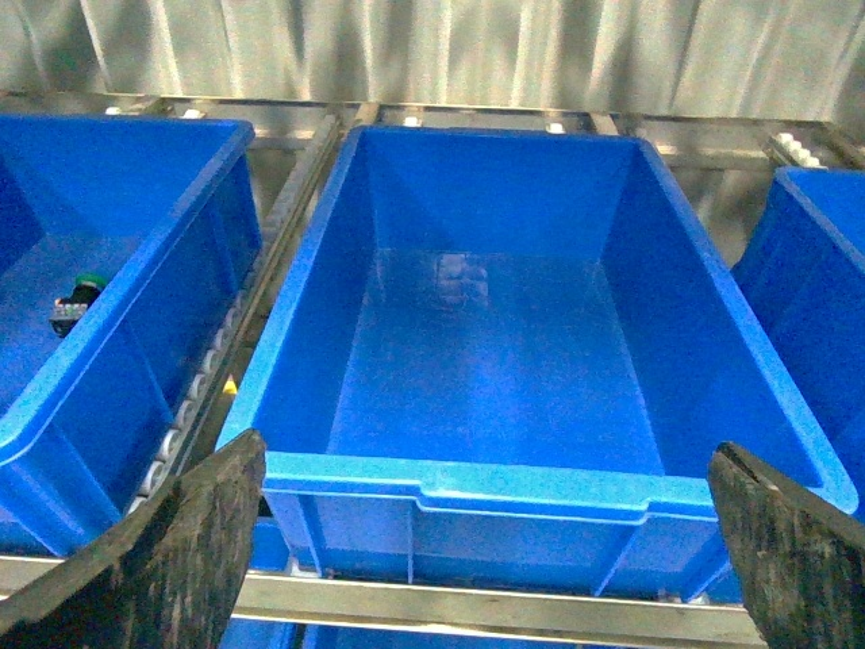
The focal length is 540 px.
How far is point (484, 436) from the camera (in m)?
0.527
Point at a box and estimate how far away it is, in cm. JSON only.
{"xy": [541, 487], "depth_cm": 28.9}
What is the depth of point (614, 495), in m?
0.288
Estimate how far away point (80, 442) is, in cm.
37.0
